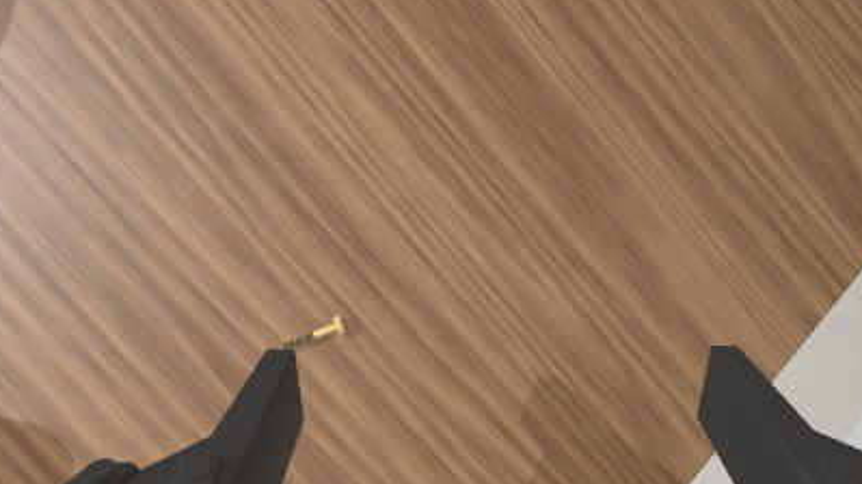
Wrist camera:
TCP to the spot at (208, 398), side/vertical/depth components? 9.6 centimetres left, then 4.9 centimetres down, then 5.7 centimetres forward
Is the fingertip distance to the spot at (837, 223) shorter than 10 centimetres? no
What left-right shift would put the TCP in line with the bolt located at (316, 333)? 6.0 centimetres left
